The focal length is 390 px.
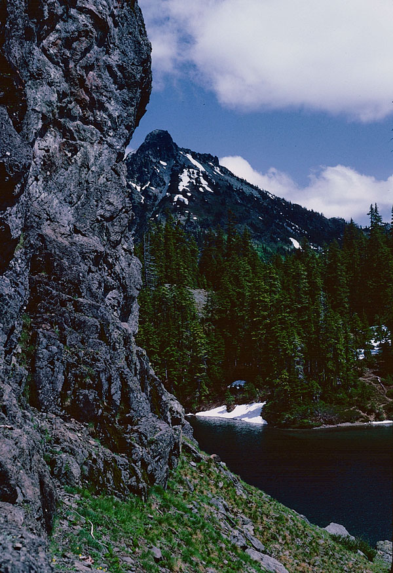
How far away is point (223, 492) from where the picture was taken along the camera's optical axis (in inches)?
925

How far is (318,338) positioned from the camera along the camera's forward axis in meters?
77.8

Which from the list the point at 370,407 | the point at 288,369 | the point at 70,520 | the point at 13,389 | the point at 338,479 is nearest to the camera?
the point at 70,520

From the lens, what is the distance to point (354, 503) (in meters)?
32.5

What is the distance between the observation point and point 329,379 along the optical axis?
7488 cm

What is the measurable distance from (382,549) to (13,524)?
27.4m

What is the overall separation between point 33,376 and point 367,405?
63018 mm

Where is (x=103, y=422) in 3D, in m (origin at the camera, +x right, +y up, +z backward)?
(-4.01, -5.85, -16.84)

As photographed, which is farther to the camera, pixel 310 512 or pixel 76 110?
pixel 310 512

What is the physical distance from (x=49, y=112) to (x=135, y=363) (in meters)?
14.4

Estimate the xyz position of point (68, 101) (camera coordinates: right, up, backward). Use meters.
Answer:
(-7.71, 11.16, -23.61)

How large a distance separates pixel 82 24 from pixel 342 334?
2755 inches

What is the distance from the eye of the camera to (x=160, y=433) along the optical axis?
18.9m

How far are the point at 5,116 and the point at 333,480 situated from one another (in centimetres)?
3934

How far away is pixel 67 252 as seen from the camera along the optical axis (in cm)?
1986

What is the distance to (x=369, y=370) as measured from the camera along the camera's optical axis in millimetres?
77188

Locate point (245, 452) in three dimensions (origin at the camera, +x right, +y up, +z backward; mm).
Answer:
(6087, -20397, -48250)

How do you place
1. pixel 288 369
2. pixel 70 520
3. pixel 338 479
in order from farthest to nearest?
pixel 288 369, pixel 338 479, pixel 70 520

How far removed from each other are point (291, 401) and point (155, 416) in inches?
2159

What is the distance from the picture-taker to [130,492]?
1566cm

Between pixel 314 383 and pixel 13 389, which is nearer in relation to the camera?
pixel 13 389

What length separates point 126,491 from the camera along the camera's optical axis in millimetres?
15508

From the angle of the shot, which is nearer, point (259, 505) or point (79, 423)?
point (79, 423)
